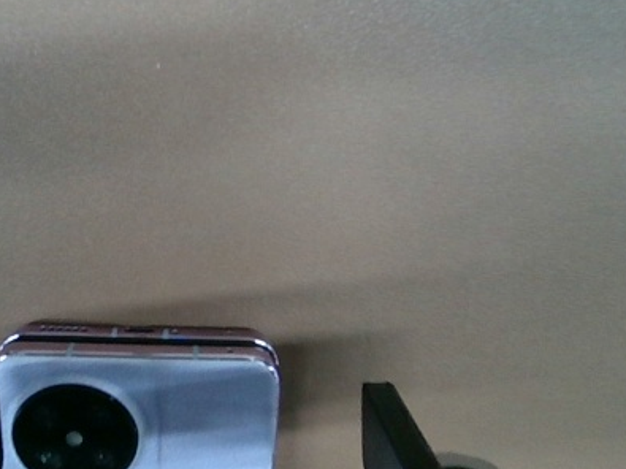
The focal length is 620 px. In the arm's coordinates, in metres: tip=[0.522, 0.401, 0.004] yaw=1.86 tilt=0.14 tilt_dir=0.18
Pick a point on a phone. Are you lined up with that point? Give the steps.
Phone: at (140, 427)
Where the gripper would land: (182, 395)
Gap right in the picture ≈ -0.009 m
Gap up in the picture ≈ 0.000 m
Picture right, in the arm's axes = (cos(yaw), sin(yaw)) = (cos(1.86), sin(1.86)) = (-0.285, 0.958)
Picture up, in the arm's axes = (-sin(yaw), cos(yaw)) = (-0.958, -0.285)
Move = gap right × picture right + gap up × picture up = -0.009 × (-0.285, 0.958) + 0.000 × (-0.958, -0.285) = (0.003, -0.009) m
New position = tip + move = (0.522, 0.401) + (0.003, -0.009) = (0.525, 0.392) m
Length of the move = √(0.003² + (-0.009)²) = 0.009 m
Lined up (within 0.02 m)? 0.009 < 0.02, so yes
